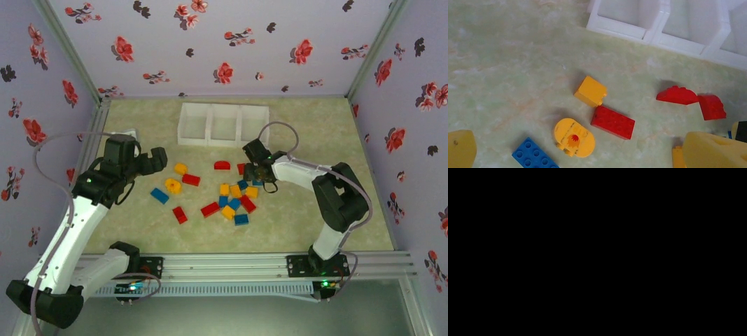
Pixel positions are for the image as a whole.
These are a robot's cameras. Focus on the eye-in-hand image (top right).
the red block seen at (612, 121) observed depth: 13 in
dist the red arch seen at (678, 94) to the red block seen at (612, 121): 5 in
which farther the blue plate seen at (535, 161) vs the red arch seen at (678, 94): the red arch
